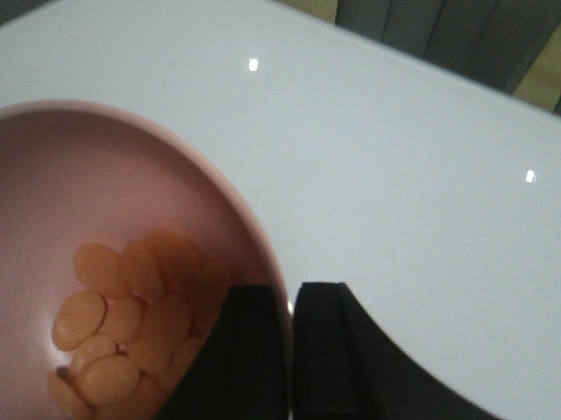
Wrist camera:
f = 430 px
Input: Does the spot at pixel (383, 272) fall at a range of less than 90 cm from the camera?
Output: Yep
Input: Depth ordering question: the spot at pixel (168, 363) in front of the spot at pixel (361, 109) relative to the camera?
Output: Yep
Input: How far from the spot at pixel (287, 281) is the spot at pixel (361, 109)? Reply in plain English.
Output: ~26.5 cm
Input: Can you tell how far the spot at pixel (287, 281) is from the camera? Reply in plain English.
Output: It's 38.6 cm away.
